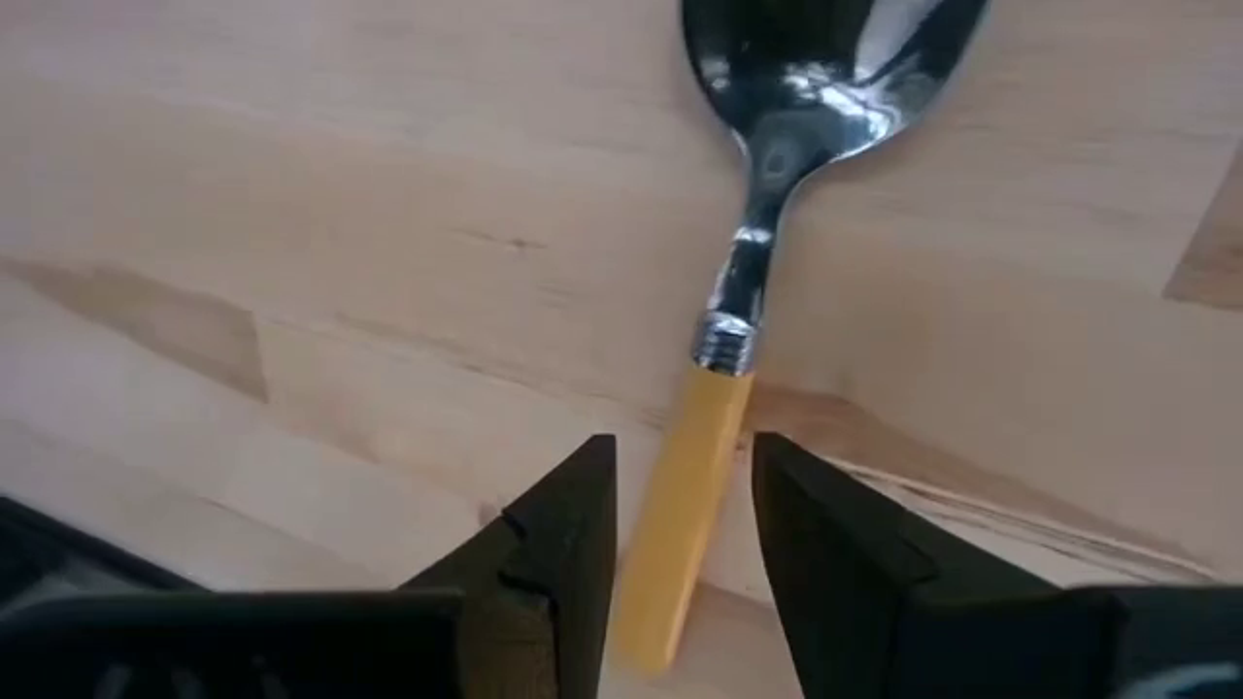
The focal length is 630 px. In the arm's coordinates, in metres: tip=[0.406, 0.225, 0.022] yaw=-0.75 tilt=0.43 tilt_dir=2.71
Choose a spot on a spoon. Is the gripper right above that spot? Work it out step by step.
Spoon: pixel (748, 332)
Going straight down, the gripper lands at: (725, 405)
Offset right in the picture ≈ 0.003 m
Offset up in the picture ≈ 0.015 m
Picture right, in the arm's axes = (cos(yaw), sin(yaw)) = (cos(-0.75), sin(-0.75)) = (0.732, -0.682)
Picture up, in the arm's axes = (-sin(yaw), cos(yaw)) = (0.682, 0.732)
Move = offset right * picture right + offset up * picture up = 0.003 * (0.732, -0.682) + 0.015 * (0.682, 0.732) = (0.012, 0.009) m
Target = tip + move = (0.406, 0.225) + (0.012, 0.009) = (0.418, 0.234) m
Length of the move = sqrt(0.012^2 + 0.009^2) = 0.015 m
Lined up (within 0.02 m)? 0.015 < 0.02, so yes
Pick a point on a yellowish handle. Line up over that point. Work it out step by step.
Yellowish handle: pixel (678, 507)
Going straight down, the gripper lands at: (725, 405)
Offset right in the picture ≈ -0.008 m
Offset up in the picture ≈ -0.027 m
Picture right, in the arm's axes = (cos(yaw), sin(yaw)) = (cos(-0.75), sin(-0.75)) = (0.732, -0.682)
Picture up, in the arm's axes = (-sin(yaw), cos(yaw)) = (0.682, 0.732)
Move = offset right * picture right + offset up * picture up = -0.008 * (0.732, -0.682) + (-0.027) * (0.682, 0.732) = (-0.024, -0.014) m
Target = tip + move = (0.406, 0.225) + (-0.024, -0.014) = (0.382, 0.211) m
Length of the move = sqrt((-0.024)^2 + (-0.014)^2) = 0.028 m
Already lined up (within 0.02 m)? 0.028 >= 0.02, so no
